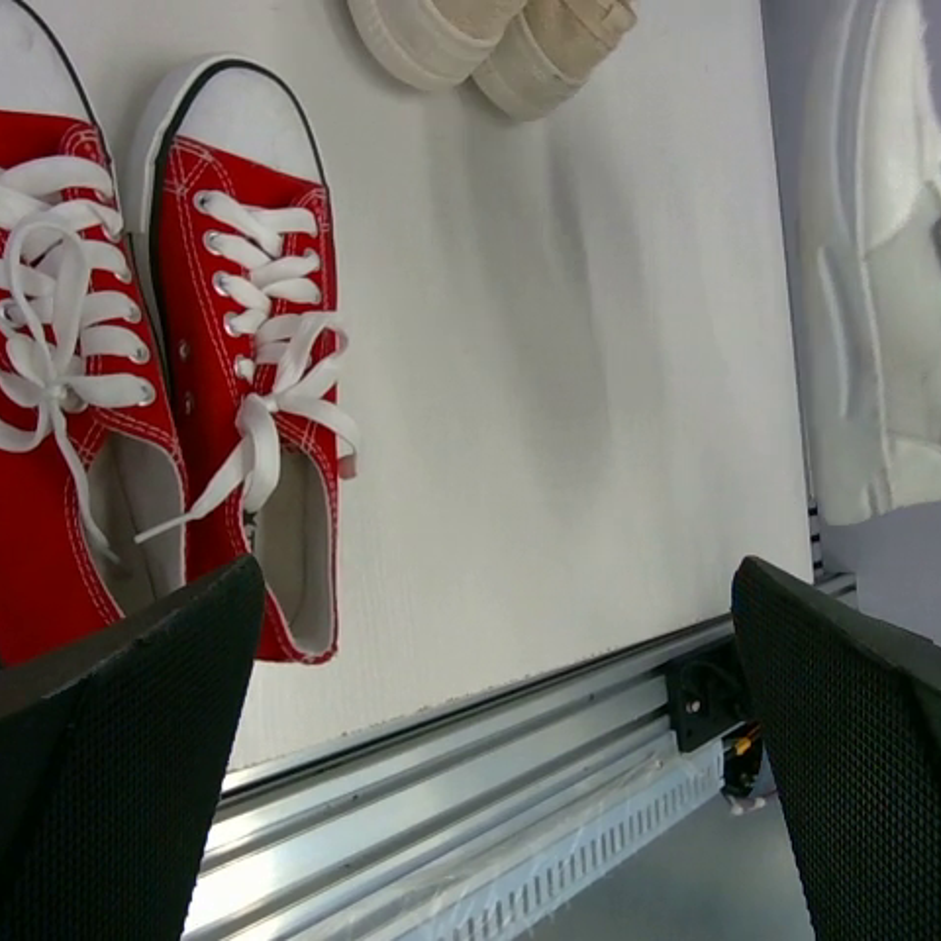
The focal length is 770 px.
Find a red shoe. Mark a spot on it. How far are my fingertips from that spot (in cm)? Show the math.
Where the fingertips would meet: pixel (496, 569), depth ≈ 14.9 cm
Red shoe: pixel (230, 216), depth ≈ 29.0 cm
Ahead = object depth − fingertip depth = 29.0 − 14.9 = 14.1 cm
Right of the fingertips ≈ -10.4 cm
Down from the fingertips ≈ -11.6 cm
Total distance = √(ahead² + right² + down²) = √(14.1² + (-10.4)² + (-11.6)²) = 21.0 cm
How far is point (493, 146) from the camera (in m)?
0.477
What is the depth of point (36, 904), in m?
0.077
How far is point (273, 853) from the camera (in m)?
0.338
